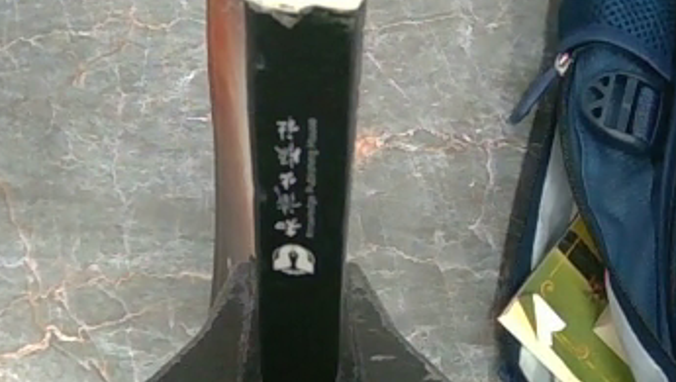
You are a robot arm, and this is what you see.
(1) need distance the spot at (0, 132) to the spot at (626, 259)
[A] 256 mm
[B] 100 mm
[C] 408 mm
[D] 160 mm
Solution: [A]
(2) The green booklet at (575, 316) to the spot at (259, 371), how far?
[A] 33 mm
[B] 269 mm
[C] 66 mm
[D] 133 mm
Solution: [B]
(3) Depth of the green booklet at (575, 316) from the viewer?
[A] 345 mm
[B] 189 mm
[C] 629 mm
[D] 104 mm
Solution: [A]
